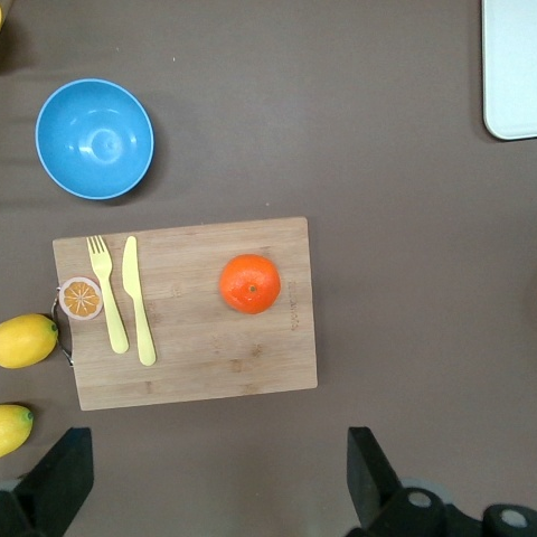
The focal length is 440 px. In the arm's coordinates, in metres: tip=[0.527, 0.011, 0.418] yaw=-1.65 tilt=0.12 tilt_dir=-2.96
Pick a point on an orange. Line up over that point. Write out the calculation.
Orange: at (251, 276)
Spot straight below the gripper: (230, 262)
Gap right in the image: about 0.024 m
Gap up in the image: about -0.014 m
Image right, in the arm's axes = (cos(yaw), sin(yaw)) = (cos(-1.65), sin(-1.65)) = (-0.079, -0.997)
Image up, in the arm's axes = (-sin(yaw), cos(yaw)) = (0.997, -0.079)
Move = gap right * image right + gap up * image up = 0.024 * (-0.079, -0.997) + (-0.014) * (0.997, -0.079) = (-0.016, -0.023) m
Goal = tip + move = (0.527, 0.011) + (-0.016, -0.023) = (0.511, -0.012) m
Distance to move = sqrt((-0.016)^2 + (-0.023)^2) = 0.028 m
Already lined up (within 0.02 m)? 0.028 >= 0.02, so no
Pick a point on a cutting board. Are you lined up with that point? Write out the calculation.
Cutting board: at (216, 351)
Spot straight below the gripper: (230, 262)
Gap right in the image: about -0.023 m
Gap up in the image: about -0.127 m
Image right, in the arm's axes = (cos(yaw), sin(yaw)) = (cos(-1.65), sin(-1.65)) = (-0.079, -0.997)
Image up, in the arm's axes = (-sin(yaw), cos(yaw)) = (0.997, -0.079)
Move = gap right * image right + gap up * image up = -0.023 * (-0.079, -0.997) + (-0.127) * (0.997, -0.079) = (-0.125, 0.033) m
Goal = tip + move = (0.527, 0.011) + (-0.125, 0.033) = (0.402, 0.044) m
Distance to move = sqrt((-0.125)^2 + 0.033^2) = 0.129 m
Lined up (within 0.02 m)? 0.129 >= 0.02, so no
